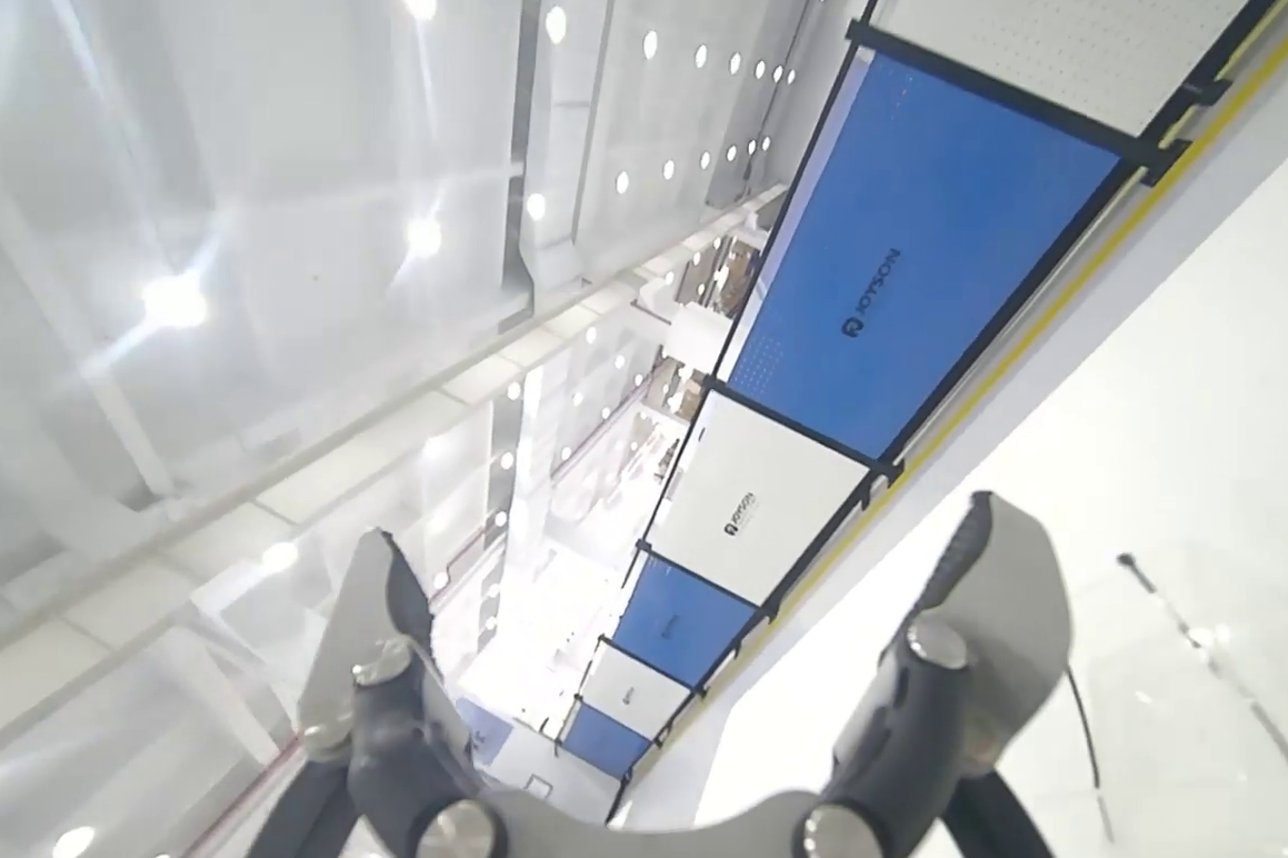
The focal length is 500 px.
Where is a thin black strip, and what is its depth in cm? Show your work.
Pixel: (914, 56)
Opposite edges: (848, 30), (1168, 163)
Size in the image = √((1168 - 848)² + (163 - 30)²) = 347 px
True size ≈ 105.9 cm
Distance = focal length × true size / size in the image = 500 × 105.9 / 347 = 152.6 cm
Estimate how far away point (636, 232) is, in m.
9.911
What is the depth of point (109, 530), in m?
5.249
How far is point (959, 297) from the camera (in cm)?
208.3
